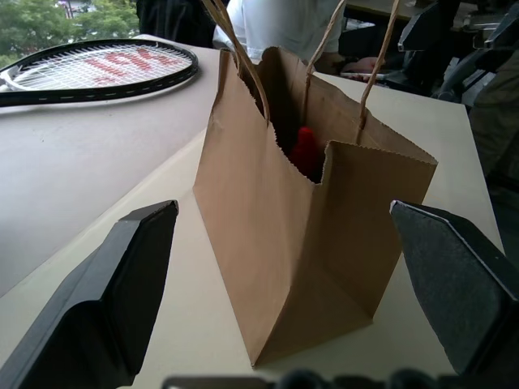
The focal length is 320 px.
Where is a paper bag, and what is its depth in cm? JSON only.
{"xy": [306, 251], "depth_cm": 16.0}
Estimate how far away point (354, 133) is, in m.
0.20
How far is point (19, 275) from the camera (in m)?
0.25
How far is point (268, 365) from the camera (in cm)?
20.9
